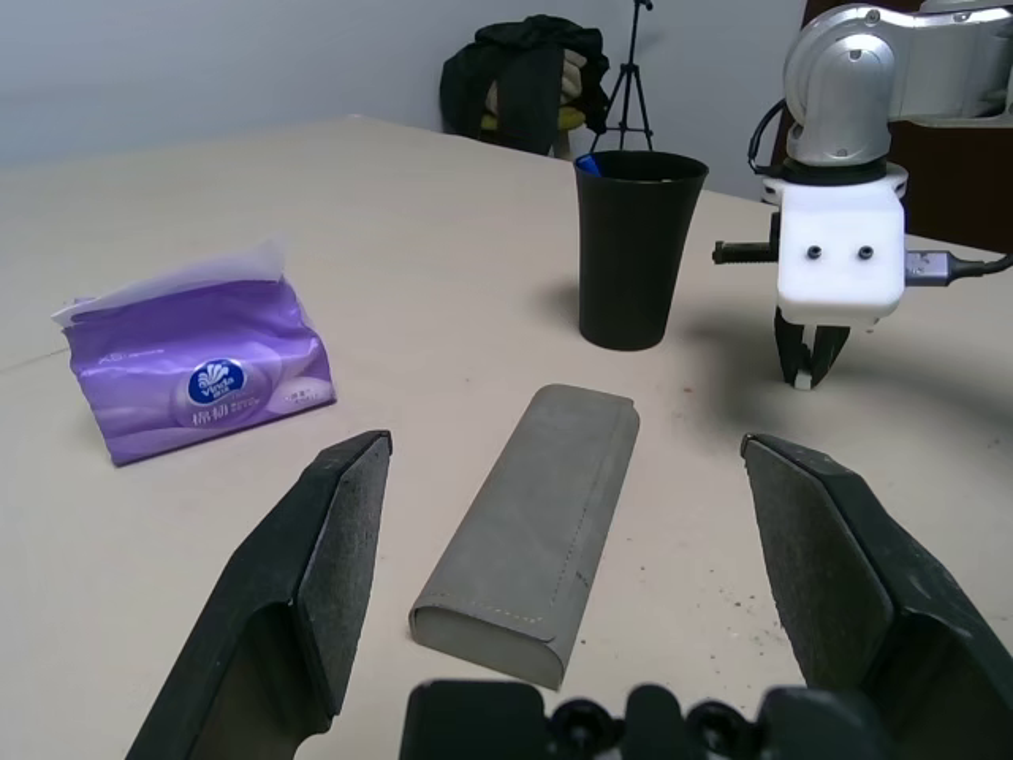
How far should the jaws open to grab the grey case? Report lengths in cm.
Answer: approx. 5.5 centimetres
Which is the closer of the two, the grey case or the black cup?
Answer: the grey case
